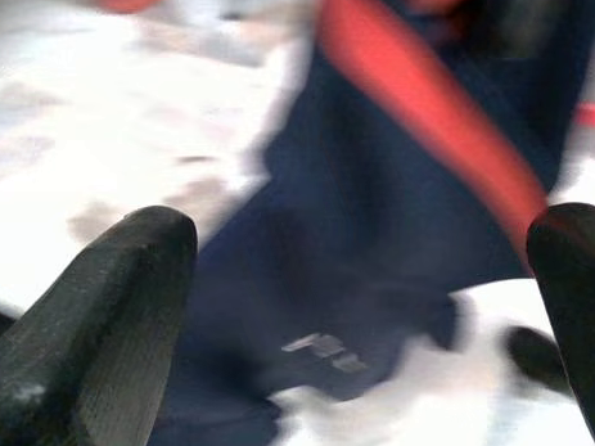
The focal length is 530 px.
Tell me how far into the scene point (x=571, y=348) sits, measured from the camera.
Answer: 9 cm
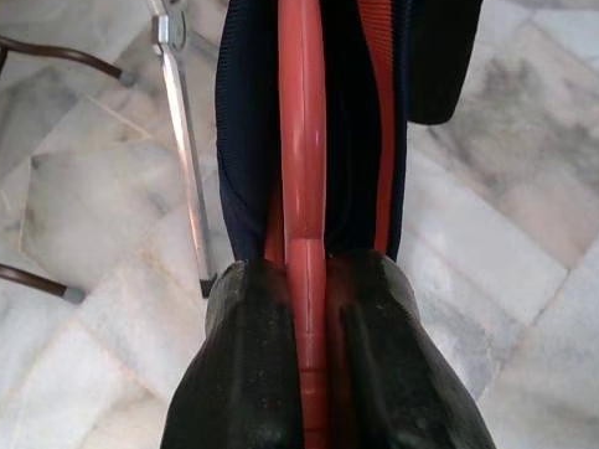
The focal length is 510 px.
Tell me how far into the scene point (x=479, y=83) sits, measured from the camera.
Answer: 93 cm
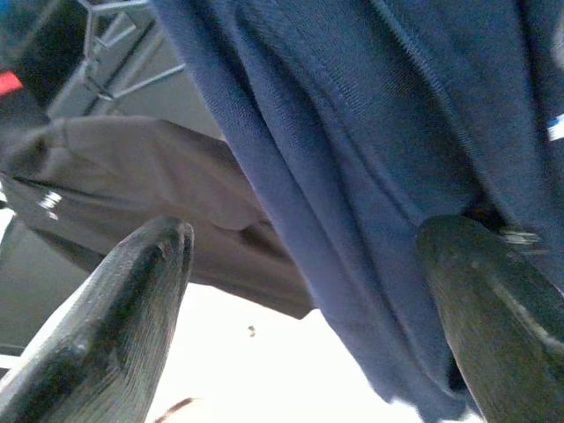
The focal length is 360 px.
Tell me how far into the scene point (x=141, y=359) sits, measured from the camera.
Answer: 7 cm
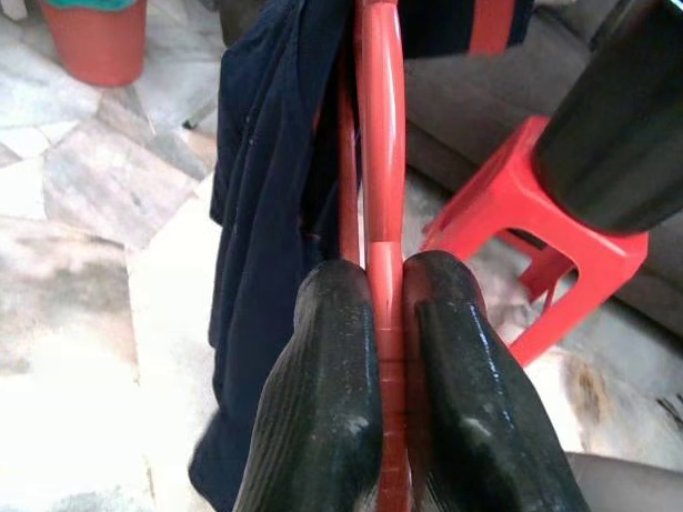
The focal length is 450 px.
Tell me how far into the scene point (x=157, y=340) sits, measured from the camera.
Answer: 84 cm
